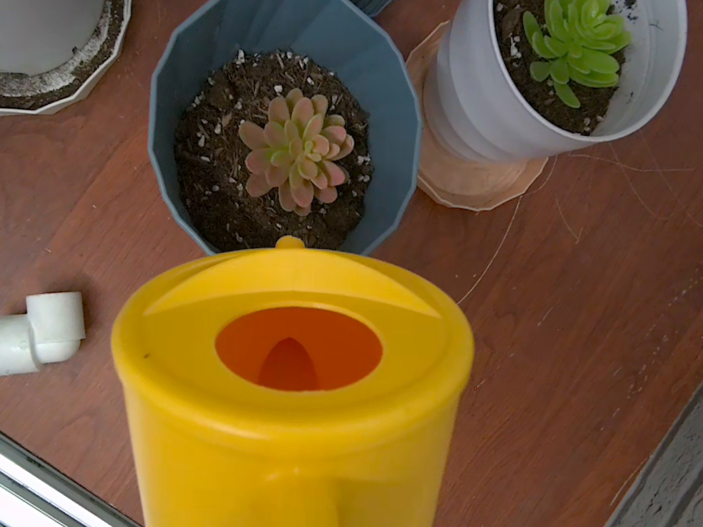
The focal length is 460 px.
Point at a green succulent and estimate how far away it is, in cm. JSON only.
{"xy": [585, 35], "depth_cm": 26.5}
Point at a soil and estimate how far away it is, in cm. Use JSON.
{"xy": [241, 222], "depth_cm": 26.7}
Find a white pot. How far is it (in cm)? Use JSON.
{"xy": [481, 117], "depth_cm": 27.8}
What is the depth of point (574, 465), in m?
0.429
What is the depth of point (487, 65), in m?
0.248
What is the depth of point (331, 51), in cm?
25.8
